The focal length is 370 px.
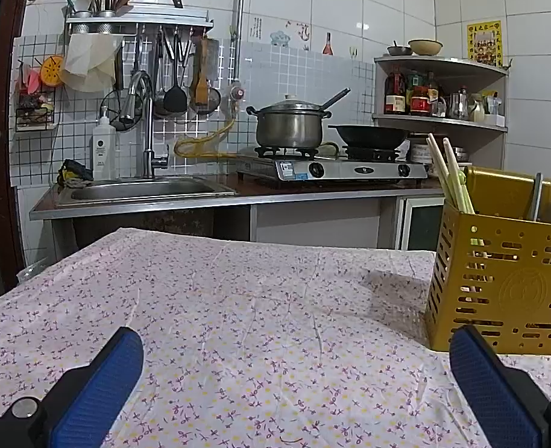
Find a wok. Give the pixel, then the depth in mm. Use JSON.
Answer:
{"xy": [367, 135], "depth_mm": 1461}

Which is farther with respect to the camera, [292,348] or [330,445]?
[292,348]

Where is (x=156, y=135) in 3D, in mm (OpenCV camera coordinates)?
(-464, -341, 1369)

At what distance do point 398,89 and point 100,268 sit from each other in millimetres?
1841

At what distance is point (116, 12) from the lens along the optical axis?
1.172 m

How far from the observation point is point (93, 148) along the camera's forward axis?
4.194ft

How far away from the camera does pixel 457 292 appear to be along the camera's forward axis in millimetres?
296

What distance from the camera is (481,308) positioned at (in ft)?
0.958

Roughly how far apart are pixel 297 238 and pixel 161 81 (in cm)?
79.4

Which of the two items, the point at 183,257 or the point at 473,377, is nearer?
the point at 473,377

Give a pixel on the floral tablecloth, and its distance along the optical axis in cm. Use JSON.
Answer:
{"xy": [270, 325], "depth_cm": 35.2}

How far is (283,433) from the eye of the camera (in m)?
0.212

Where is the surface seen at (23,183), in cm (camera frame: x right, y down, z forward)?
(-99.4, -16.1, 121.8)

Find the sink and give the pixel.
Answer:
(150, 189)

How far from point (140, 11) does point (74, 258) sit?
1250 millimetres

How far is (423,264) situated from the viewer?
526 millimetres

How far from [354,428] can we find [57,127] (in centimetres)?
146.1

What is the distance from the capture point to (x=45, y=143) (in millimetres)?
1233

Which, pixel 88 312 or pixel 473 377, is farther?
pixel 88 312

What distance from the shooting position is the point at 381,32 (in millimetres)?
1851
